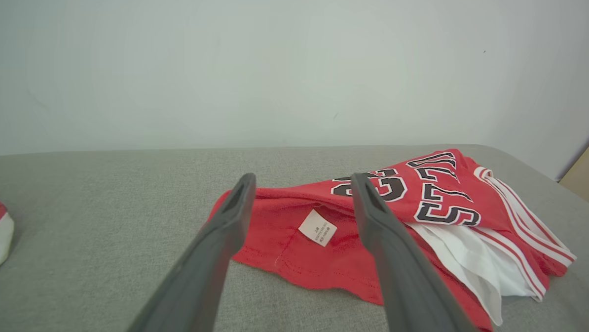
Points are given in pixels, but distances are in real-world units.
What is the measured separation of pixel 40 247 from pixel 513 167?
71.0 centimetres

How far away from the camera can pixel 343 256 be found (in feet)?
0.688

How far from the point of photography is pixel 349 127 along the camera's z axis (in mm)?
600

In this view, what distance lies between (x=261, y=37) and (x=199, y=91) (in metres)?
0.155

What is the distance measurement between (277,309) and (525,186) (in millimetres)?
471

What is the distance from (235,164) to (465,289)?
282mm

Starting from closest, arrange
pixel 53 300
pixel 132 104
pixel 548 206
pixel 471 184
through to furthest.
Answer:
1. pixel 53 300
2. pixel 471 184
3. pixel 548 206
4. pixel 132 104

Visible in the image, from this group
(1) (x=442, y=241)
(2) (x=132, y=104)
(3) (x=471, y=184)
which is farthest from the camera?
(2) (x=132, y=104)

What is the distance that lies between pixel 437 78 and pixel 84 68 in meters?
0.742

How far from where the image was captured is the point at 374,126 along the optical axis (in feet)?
2.027

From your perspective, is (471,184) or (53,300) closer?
(53,300)

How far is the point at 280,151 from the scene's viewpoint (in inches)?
15.15

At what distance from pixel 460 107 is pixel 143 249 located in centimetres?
78.4

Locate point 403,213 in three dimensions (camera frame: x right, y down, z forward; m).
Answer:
(0.097, 0.043, 0.214)

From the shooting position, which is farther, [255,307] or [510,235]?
[510,235]

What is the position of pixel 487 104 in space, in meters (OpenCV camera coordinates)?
(0.570, -0.181, 0.680)

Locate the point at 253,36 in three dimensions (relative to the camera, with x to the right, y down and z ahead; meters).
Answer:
(-0.076, -0.236, 0.432)

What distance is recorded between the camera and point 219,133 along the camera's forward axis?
1.711 feet

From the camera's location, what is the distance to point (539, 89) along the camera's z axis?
2.310 feet

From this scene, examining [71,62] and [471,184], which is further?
[71,62]

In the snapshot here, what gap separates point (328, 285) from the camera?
0.627 ft

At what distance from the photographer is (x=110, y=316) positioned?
16.4cm

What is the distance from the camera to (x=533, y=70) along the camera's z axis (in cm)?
65.5
